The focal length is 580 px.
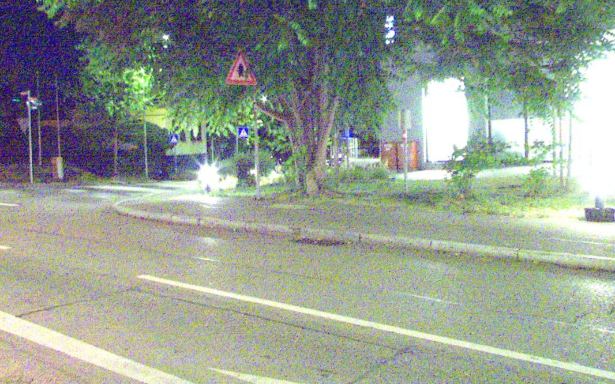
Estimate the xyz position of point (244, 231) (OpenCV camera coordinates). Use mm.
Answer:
(-1062, 644, 9734)

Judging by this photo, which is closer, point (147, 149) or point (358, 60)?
point (358, 60)

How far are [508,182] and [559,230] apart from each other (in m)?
7.46

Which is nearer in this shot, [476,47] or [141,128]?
[476,47]

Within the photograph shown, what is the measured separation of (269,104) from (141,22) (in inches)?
168

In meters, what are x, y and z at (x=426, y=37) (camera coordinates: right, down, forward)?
(2.58, -3.28, 12.58)

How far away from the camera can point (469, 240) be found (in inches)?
308

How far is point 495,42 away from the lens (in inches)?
475

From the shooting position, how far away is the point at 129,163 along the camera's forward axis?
3793 cm

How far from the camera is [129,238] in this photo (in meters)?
9.06

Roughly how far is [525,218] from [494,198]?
2439 millimetres

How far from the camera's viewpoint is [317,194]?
13.0 metres

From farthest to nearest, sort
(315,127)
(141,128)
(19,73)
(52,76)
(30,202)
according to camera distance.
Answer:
(141,128)
(52,76)
(19,73)
(30,202)
(315,127)

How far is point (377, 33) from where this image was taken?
10.4 meters

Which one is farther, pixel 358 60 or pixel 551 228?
pixel 358 60

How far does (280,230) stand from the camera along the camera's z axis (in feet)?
30.6

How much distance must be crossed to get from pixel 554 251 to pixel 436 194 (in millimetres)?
6525

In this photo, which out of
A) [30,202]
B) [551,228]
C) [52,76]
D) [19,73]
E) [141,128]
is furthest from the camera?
[141,128]

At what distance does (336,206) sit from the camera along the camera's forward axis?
11.1 meters

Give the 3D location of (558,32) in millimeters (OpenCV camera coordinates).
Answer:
(4859, -3019, 11352)

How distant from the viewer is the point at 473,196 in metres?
11.7

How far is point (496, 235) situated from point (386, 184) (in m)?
9.29

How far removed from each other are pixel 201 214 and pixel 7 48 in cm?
2790
